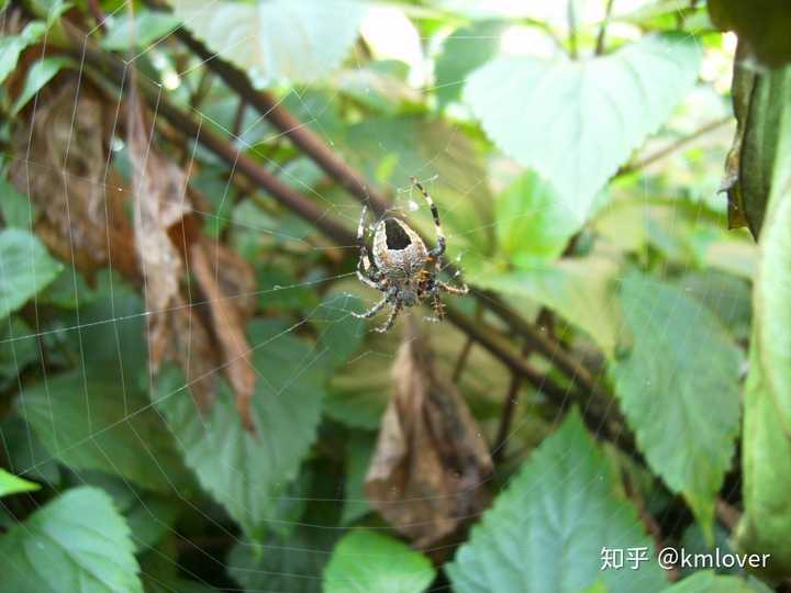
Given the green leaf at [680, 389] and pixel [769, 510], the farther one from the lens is the green leaf at [680, 389].
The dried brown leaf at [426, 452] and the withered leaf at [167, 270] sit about 7.3 cm from each other.
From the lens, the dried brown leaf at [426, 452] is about 25.8 cm away.
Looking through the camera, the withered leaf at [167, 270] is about 24.3 cm away.
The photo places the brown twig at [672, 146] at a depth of 26.9 cm.
